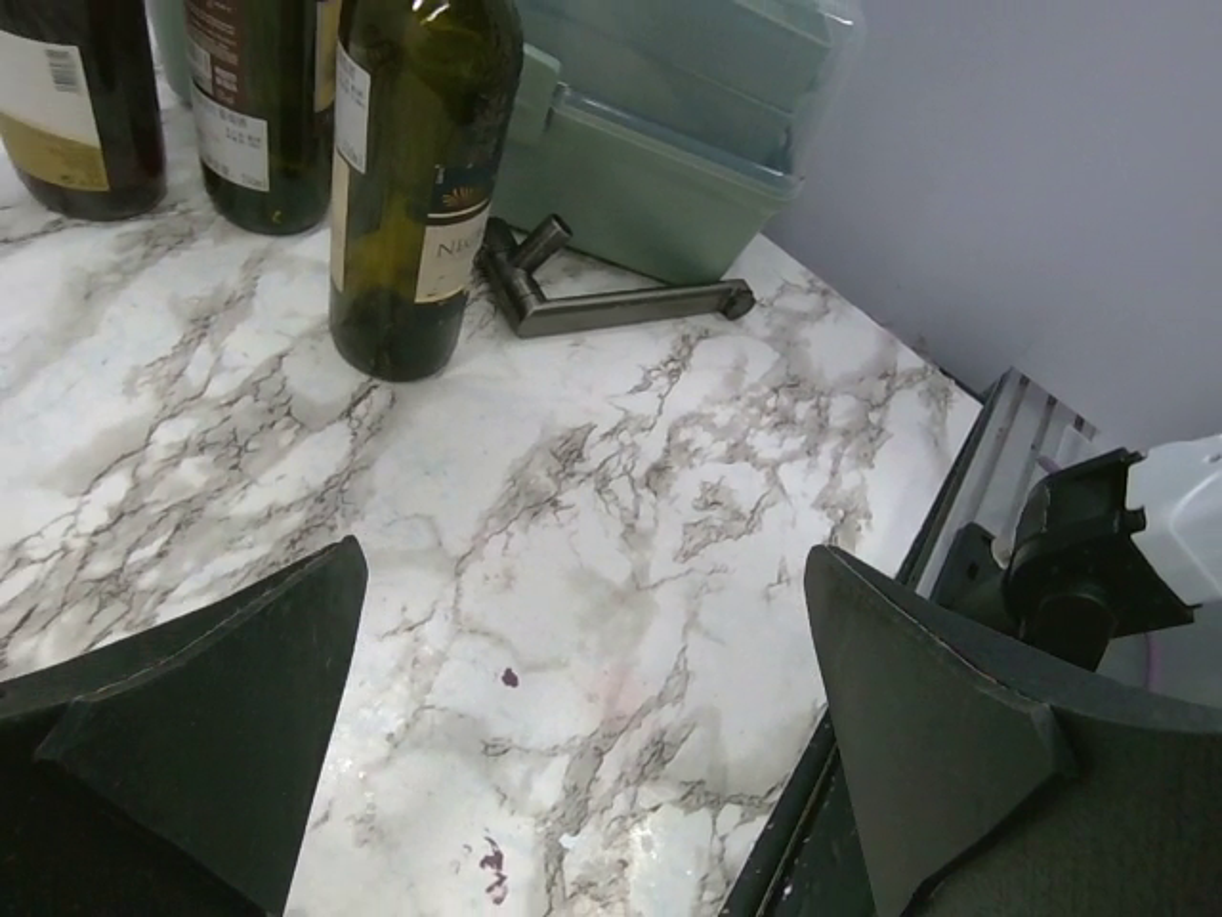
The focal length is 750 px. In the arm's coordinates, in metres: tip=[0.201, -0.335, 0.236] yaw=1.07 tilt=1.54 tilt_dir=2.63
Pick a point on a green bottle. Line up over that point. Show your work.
Green bottle: at (260, 56)
Going straight down, the gripper lands at: (428, 818)
Offset right in the image: about -0.148 m
Offset up in the image: about 0.314 m
Image right, in the arm's axes = (cos(yaw), sin(yaw)) = (cos(1.07), sin(1.07)) = (0.480, 0.877)
Image up, in the arm's axes = (-sin(yaw), cos(yaw)) = (-0.877, 0.480)
Move = offset right * image right + offset up * image up = -0.148 * (0.480, 0.877) + 0.314 * (-0.877, 0.480) = (-0.346, 0.021) m
New position = tip + move = (0.201, -0.335) + (-0.346, 0.021) = (-0.145, -0.314) m
Length of the move = sqrt((-0.346)^2 + 0.021^2) = 0.347 m
Lined up to begin with (within 0.02 m)? 0.347 >= 0.02, so no
